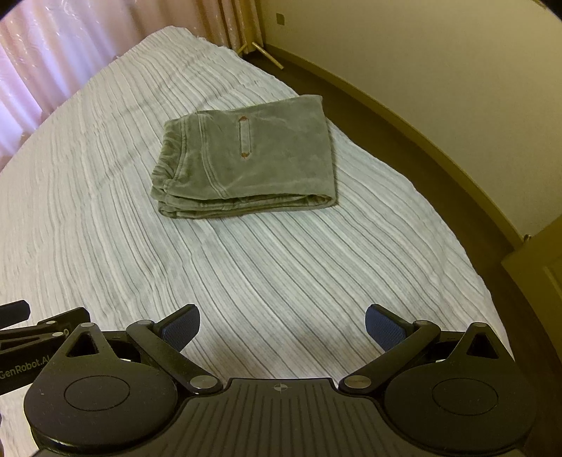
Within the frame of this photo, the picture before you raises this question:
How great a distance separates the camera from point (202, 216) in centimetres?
41.1

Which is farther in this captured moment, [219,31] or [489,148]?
[219,31]

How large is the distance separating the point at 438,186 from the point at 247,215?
1114 millimetres

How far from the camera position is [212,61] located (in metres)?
0.564

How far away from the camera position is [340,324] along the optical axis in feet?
1.063

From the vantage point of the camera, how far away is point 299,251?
1.214ft

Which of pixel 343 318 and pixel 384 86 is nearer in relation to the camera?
pixel 343 318

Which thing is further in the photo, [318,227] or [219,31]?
[219,31]

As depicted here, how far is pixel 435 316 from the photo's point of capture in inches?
12.41

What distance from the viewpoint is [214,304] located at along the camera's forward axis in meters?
0.348

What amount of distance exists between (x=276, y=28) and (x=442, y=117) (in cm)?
123.6

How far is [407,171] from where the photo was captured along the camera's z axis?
1141mm

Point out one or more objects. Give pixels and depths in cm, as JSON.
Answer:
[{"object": "trousers", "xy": [253, 158], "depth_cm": 40.0}]

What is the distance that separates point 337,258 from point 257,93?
1.301ft

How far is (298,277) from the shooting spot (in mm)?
355

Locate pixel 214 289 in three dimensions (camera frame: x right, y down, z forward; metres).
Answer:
(-0.088, 0.064, 0.358)

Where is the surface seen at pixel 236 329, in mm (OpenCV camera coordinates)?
(-54, 114, 332)

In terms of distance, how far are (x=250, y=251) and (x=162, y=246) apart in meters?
0.153
